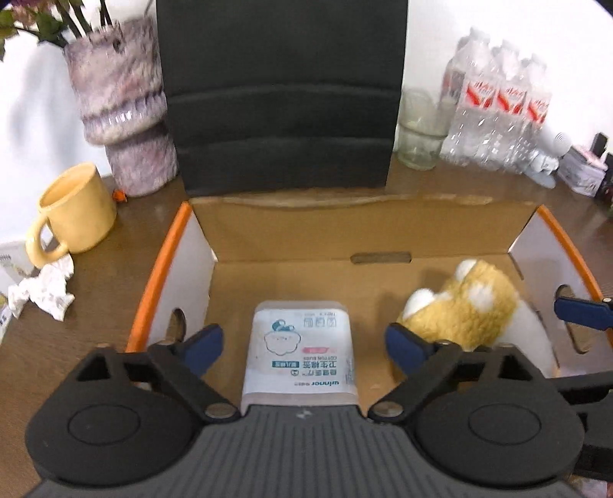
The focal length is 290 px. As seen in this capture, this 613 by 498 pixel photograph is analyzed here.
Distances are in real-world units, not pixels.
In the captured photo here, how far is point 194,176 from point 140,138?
9.3 centimetres

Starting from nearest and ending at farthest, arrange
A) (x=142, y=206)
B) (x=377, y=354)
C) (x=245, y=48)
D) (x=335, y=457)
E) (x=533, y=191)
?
1. (x=335, y=457)
2. (x=377, y=354)
3. (x=245, y=48)
4. (x=142, y=206)
5. (x=533, y=191)

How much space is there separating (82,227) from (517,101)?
61.4 cm

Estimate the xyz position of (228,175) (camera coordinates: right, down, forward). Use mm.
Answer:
(-91, -97, 325)

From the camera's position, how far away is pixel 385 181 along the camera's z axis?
0.341 meters

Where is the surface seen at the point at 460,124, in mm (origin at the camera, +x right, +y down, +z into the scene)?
(228, -195, 345)

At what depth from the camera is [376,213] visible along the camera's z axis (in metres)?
0.220

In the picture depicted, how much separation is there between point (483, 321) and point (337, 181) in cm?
23.8

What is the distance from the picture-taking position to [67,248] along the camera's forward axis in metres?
0.264

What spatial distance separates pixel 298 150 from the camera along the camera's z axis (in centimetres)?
30.8

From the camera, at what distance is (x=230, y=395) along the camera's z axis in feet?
0.584

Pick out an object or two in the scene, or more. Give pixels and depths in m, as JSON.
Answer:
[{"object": "white cotton-bud pack", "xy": [300, 352], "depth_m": 0.156}, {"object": "yellow mug", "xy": [71, 208], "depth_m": 0.238}, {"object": "black paper bag", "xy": [281, 96], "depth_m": 0.263}]

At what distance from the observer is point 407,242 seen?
0.246 metres

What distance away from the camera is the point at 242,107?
26.9 cm

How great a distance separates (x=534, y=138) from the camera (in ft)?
1.139

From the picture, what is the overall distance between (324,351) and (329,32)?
0.904 feet

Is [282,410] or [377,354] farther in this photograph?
[377,354]

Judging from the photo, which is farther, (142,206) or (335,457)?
(142,206)
